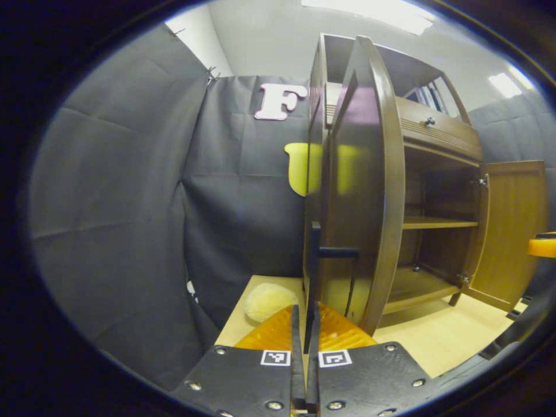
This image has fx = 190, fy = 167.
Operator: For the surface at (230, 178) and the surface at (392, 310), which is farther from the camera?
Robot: the surface at (230, 178)
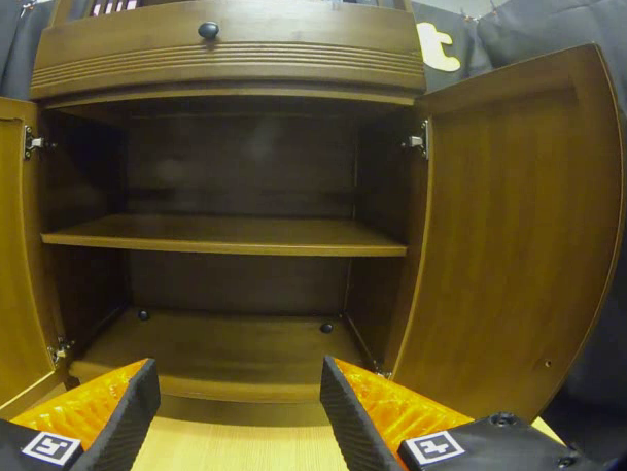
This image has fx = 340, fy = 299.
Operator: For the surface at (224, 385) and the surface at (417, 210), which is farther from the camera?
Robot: the surface at (224, 385)
